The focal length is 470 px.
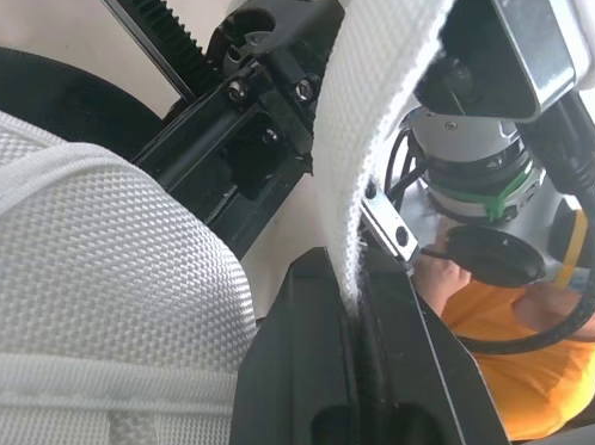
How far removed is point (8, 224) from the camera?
0.072 m

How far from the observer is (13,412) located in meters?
0.064

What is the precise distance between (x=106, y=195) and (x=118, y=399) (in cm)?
3.4

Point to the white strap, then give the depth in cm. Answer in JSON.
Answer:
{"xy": [391, 103], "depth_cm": 6.2}

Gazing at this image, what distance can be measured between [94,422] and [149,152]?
0.217 ft

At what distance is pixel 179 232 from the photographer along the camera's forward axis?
0.290ft

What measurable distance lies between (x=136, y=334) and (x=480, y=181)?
197mm

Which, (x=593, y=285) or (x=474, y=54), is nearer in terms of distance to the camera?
(x=474, y=54)

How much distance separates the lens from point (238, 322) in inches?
3.63

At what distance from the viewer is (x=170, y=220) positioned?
0.088 meters

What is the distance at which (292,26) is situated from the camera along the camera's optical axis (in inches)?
4.85

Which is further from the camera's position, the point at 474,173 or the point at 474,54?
the point at 474,173

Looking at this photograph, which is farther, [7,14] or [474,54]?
[7,14]

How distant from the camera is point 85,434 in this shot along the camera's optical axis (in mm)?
67

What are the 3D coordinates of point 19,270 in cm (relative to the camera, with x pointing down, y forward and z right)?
(0.7, 7.0, -4.2)

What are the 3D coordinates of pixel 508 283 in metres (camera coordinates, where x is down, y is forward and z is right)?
(0.037, 0.286, 0.130)

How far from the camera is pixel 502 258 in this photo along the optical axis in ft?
0.893

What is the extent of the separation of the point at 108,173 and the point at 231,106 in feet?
0.163
